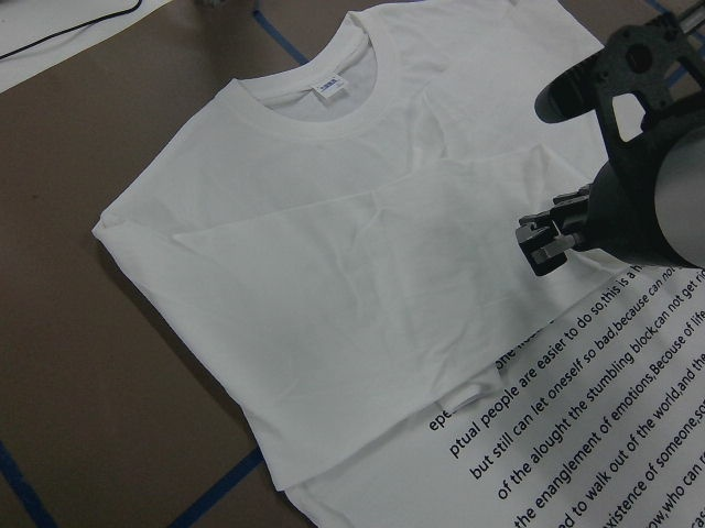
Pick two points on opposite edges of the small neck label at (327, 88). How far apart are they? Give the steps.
Physical size ≈ 3.1 cm
Opposite edges: (317, 93), (344, 80)
Size in the image = sqrt((344 - 317)^2 + (93 - 80)^2) = 30 px
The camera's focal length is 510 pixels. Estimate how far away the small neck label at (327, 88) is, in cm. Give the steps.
Depth = focal length * physical size / size in the image = 510 * 3.1 / 30 = 52.7 cm
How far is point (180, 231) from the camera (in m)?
0.428
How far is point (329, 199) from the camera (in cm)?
45.4
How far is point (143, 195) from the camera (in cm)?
43.7
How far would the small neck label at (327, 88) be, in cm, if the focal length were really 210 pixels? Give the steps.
Depth = focal length * physical size / size in the image = 210 * 3.1 / 30 = 21.7 cm
